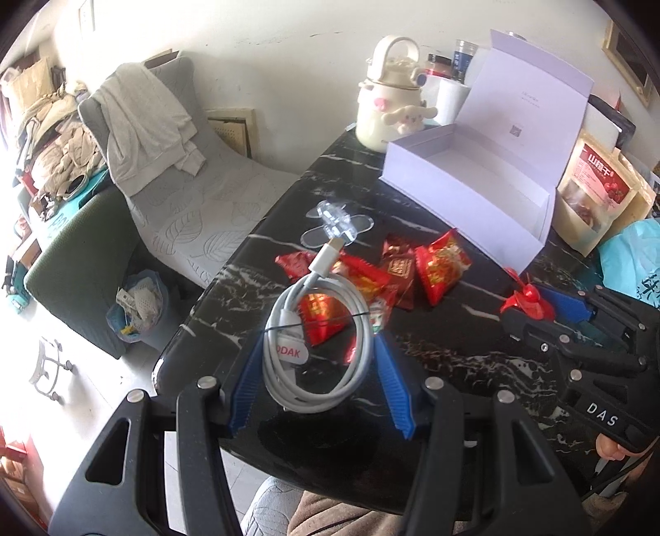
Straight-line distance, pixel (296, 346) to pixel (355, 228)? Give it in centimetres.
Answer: 15.9 centimetres
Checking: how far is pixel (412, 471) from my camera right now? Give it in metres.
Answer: 0.127 metres
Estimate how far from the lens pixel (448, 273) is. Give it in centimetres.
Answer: 19.8 centimetres
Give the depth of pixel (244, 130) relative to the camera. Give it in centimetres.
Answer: 82.8 centimetres
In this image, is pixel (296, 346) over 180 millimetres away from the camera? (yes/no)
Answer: no
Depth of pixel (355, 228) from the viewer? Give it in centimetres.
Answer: 24.6 centimetres
